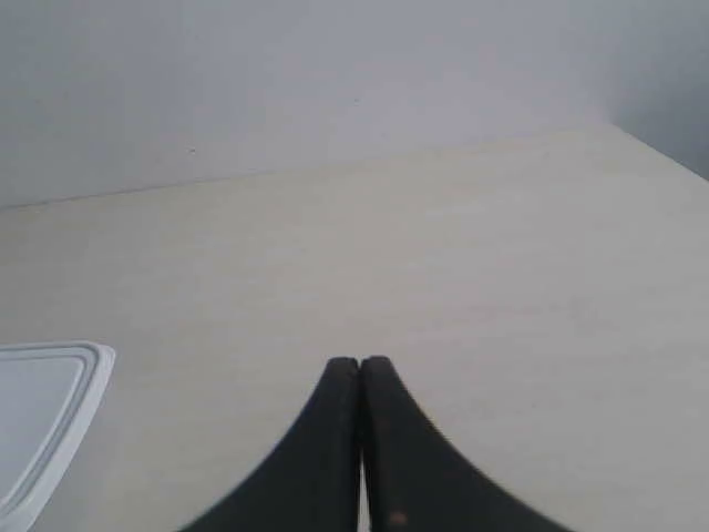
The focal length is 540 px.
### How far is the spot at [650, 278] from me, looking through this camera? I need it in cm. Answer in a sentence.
It's roughly 44.3 cm from the lens.

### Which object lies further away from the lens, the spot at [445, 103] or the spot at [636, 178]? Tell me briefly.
The spot at [445, 103], I'd say.

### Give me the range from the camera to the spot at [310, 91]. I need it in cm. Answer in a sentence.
The camera is 66.5 cm from the spot at [310, 91].

